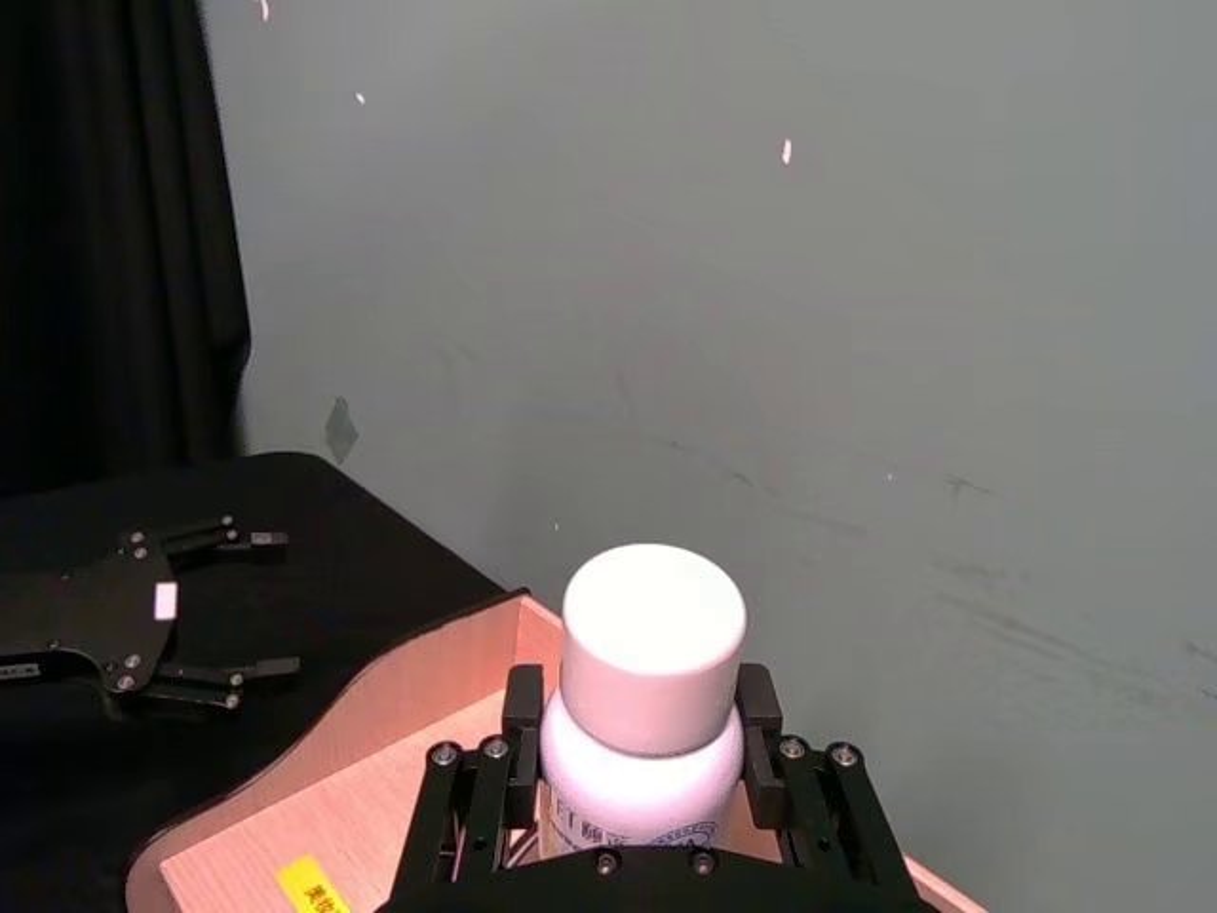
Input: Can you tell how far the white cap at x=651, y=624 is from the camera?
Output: approximately 13.4 cm
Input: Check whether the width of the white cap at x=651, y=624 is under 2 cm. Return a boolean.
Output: false
